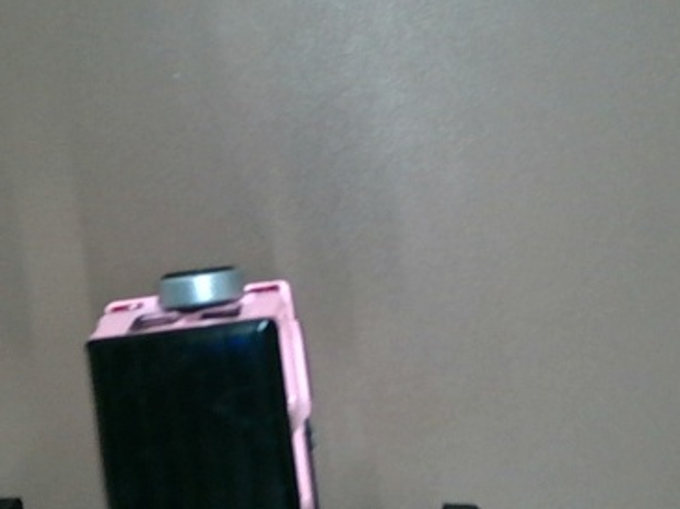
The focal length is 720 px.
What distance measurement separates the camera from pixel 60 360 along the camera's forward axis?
0.643 ft

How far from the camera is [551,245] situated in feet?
0.690

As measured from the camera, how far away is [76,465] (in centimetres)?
19.6

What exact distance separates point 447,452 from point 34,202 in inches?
5.39

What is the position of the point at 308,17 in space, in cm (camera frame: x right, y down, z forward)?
(-0.9, -6.7, 20.3)

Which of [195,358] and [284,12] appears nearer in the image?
[195,358]

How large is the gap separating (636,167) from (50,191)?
16.7 cm

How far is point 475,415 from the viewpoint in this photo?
208 mm

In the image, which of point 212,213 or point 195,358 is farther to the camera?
point 212,213

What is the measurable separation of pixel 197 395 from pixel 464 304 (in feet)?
0.295

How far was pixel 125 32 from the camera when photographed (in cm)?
19.7

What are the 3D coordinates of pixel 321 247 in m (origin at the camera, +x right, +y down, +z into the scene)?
(-0.006, -0.002, 0.203)

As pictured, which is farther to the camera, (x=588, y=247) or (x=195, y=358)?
(x=588, y=247)

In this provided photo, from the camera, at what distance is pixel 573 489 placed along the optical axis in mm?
211

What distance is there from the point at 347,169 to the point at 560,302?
0.072 meters

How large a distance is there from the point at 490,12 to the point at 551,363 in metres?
0.102

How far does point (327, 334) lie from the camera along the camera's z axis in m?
0.204

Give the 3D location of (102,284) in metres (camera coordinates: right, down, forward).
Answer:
(-0.067, 0.008, 0.197)

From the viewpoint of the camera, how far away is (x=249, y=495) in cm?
14.8

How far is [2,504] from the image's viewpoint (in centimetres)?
13.8

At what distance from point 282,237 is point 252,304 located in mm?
44
